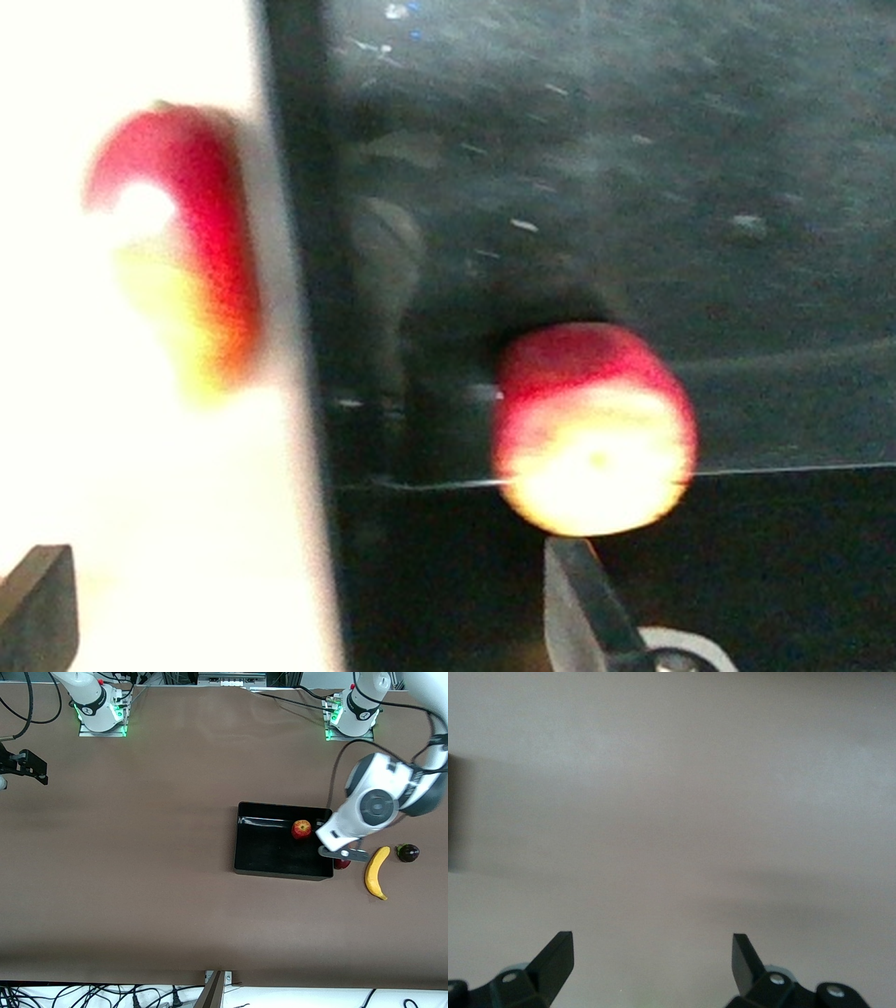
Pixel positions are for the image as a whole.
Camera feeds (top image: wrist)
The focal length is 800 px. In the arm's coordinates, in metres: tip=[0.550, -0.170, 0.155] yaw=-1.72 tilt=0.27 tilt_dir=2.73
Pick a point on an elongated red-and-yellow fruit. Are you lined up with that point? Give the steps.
Elongated red-and-yellow fruit: at (180, 269)
Spot straight below the gripper: (367, 277)
Offset right in the picture ≈ -0.057 m
Offset up in the picture ≈ 0.023 m
Picture right, in the arm's axes = (cos(yaw), sin(yaw)) = (cos(-1.72), sin(-1.72)) = (-0.149, -0.989)
Picture up, in the arm's axes = (-sin(yaw), cos(yaw)) = (0.989, -0.149)
Move = offset right × picture right + offset up × picture up = -0.057 × (-0.149, -0.989) + 0.023 × (0.989, -0.149) = (0.031, 0.053) m
Target = tip + move = (0.550, -0.170) + (0.031, 0.053) = (0.581, -0.117) m
Distance to move = √(0.031² + 0.053²) = 0.061 m
Lined up (within 0.02 m)? 0.061 ≥ 0.02, so no
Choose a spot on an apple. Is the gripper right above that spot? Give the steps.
Apple: at (594, 428)
Spot straight below the gripper: (367, 277)
Offset right in the picture ≈ 0.079 m
Offset up in the picture ≈ -0.030 m
Picture right, in the arm's axes = (cos(yaw), sin(yaw)) = (cos(-1.72), sin(-1.72)) = (-0.149, -0.989)
Picture up, in the arm's axes = (-sin(yaw), cos(yaw)) = (0.989, -0.149)
Move = offset right × picture right + offset up × picture up = 0.079 × (-0.149, -0.989) + (-0.030) × (0.989, -0.149) = (-0.041, -0.074) m
Target = tip + move = (0.550, -0.170) + (-0.041, -0.074) = (0.509, -0.244) m
Distance to move = √((-0.041)² + (-0.074)²) = 0.085 m
Lined up (within 0.02 m)? 0.085 ≥ 0.02, so no
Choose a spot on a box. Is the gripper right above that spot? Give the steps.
Box: at (772, 126)
Spot straight below the gripper: (367, 277)
Offset right in the picture ≈ 0.148 m
Offset up in the picture ≈ 0.059 m
Picture right, in the arm's axes = (cos(yaw), sin(yaw)) = (cos(-1.72), sin(-1.72)) = (-0.149, -0.989)
Picture up, in the arm's axes = (-sin(yaw), cos(yaw)) = (0.989, -0.149)
Move = offset right × picture right + offset up × picture up = 0.148 × (-0.149, -0.989) + 0.059 × (0.989, -0.149) = (0.036, -0.155) m
Target = tip + move = (0.550, -0.170) + (0.036, -0.155) = (0.586, -0.325) m
Distance to move = √(0.036² + (-0.155)²) = 0.159 m
Lined up (within 0.02 m)? 0.159 ≥ 0.02, so no
